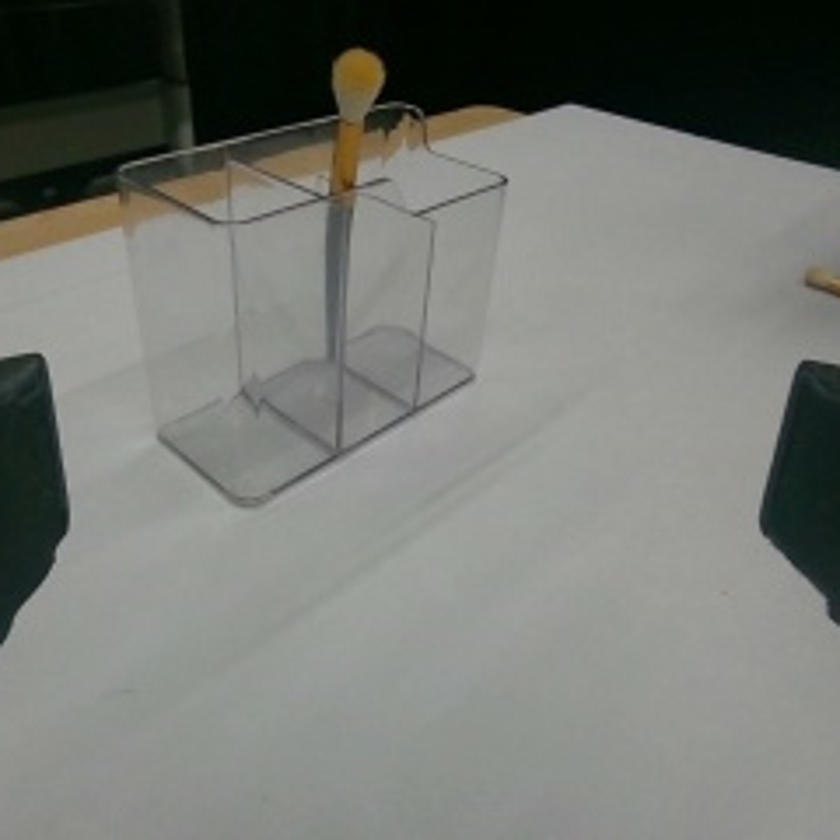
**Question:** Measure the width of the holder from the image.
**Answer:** About 13.1 cm.

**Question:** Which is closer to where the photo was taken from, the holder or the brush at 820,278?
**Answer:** It looks like the holder is nearer.

